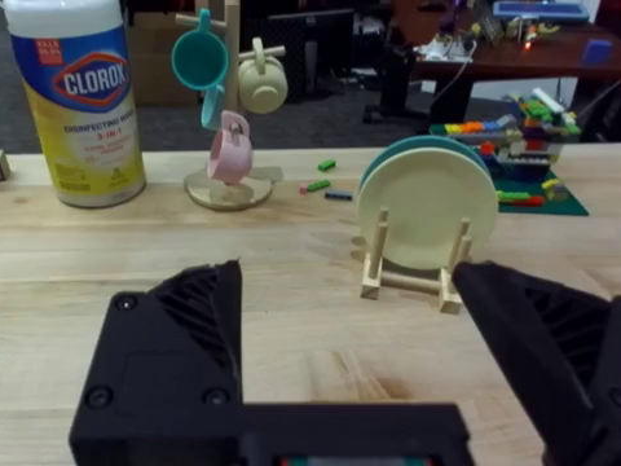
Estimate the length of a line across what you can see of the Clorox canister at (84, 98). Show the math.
Real span ~ 10.5 cm
Edge pixels: (30, 106), (132, 92)
Apparent span = sqrt((132 - 30)**2 + (106 - 92)**2) = 103 px
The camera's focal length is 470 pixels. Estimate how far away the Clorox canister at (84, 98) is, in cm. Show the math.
Distance = focal length * real span / apparent span = 470 * 10.5 / 103 = 47.9 cm
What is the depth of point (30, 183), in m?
0.597
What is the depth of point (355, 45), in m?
3.409
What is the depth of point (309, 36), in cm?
315.1
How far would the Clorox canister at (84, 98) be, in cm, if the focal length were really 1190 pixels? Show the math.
Distance = focal length * real span / apparent span = 1190 * 10.5 / 103 = 121.3 cm
